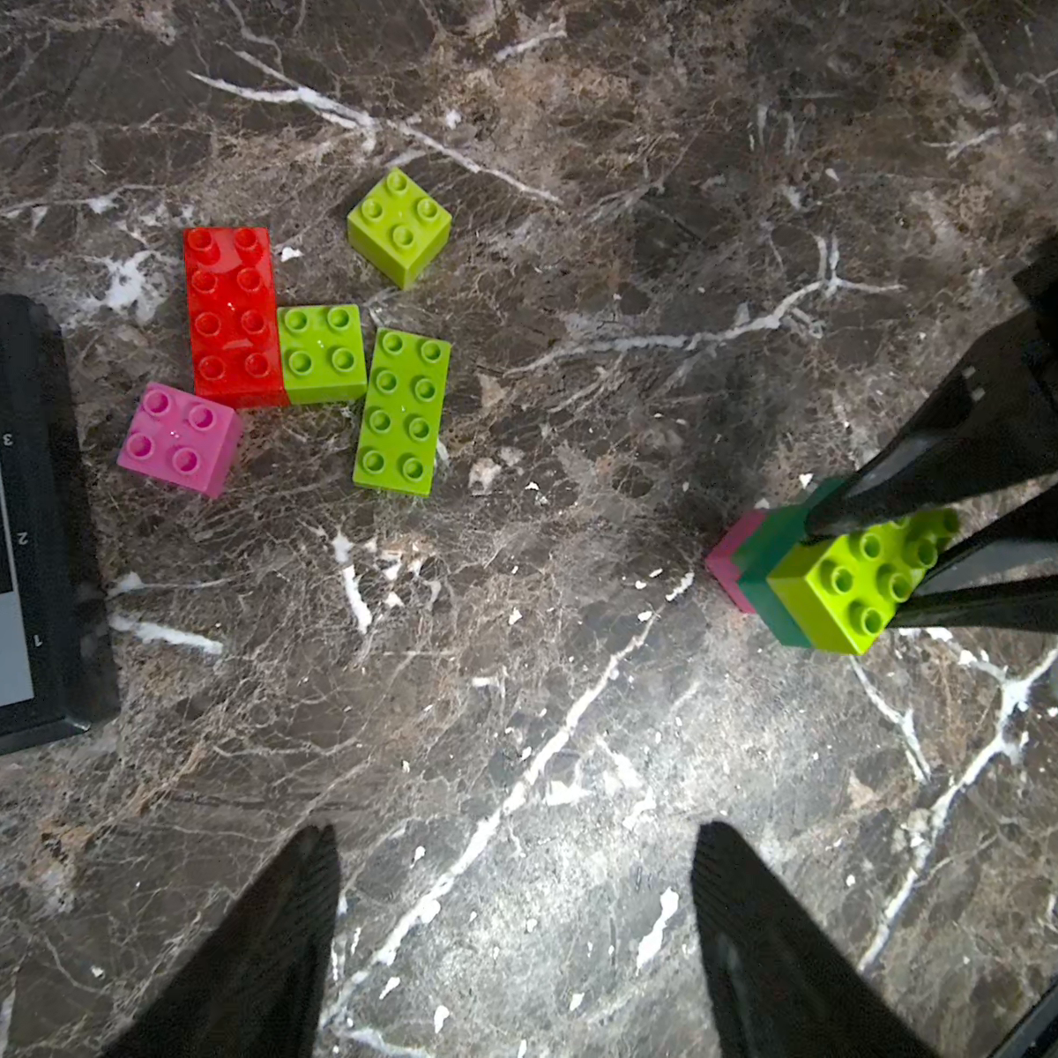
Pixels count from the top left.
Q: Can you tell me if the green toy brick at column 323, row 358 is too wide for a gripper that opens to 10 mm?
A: yes
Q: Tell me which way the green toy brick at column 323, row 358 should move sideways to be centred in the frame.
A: right
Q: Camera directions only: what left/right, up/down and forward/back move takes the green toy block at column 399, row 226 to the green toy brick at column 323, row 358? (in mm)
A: 28 mm to the left, then 54 mm down, then 11 mm back
